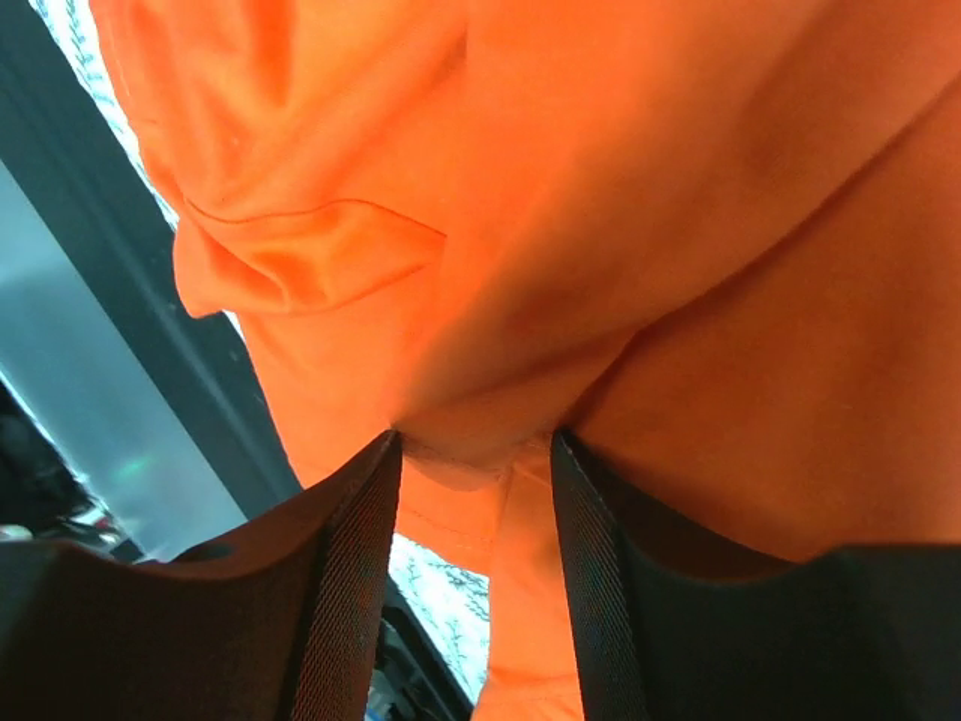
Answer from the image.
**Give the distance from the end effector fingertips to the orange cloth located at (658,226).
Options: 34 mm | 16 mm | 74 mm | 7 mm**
74 mm

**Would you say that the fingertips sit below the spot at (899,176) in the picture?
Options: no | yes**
yes

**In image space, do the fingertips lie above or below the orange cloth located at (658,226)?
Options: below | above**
below

